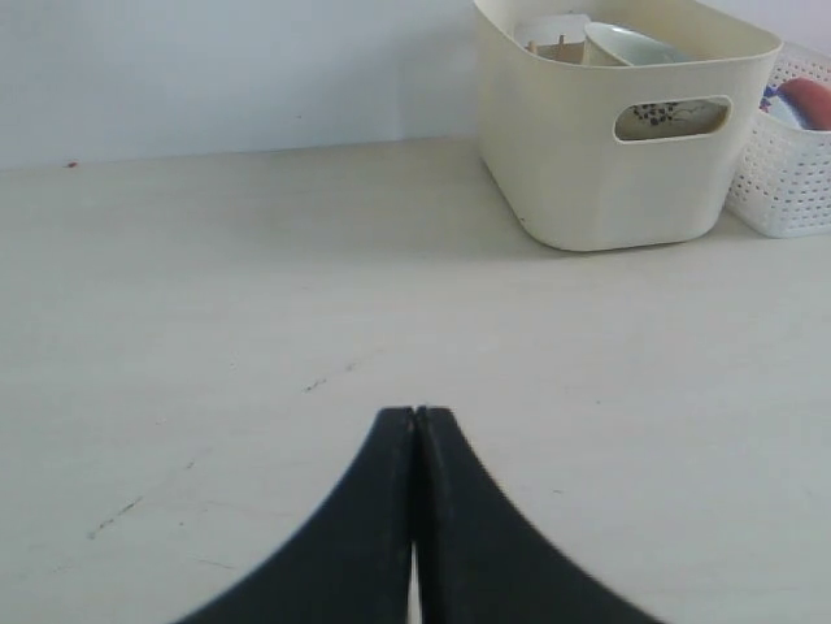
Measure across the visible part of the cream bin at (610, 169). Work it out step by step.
True size ≈ 22.5 cm
Edges: (479, 126), (749, 126)
Apparent size = 749 - 479 = 270 px
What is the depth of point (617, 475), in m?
0.32
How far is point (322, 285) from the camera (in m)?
0.47
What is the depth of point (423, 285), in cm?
46.2
